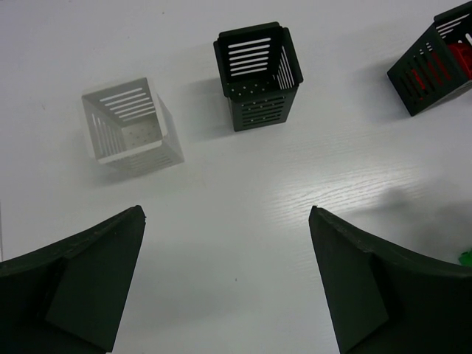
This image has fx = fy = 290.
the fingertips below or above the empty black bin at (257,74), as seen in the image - below
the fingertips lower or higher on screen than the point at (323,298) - higher
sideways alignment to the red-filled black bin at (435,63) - right: 0.236 metres
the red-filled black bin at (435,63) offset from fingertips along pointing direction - 0.230 metres
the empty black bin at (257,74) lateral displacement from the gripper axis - right: 0.036 metres
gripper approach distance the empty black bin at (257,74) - 0.292 metres
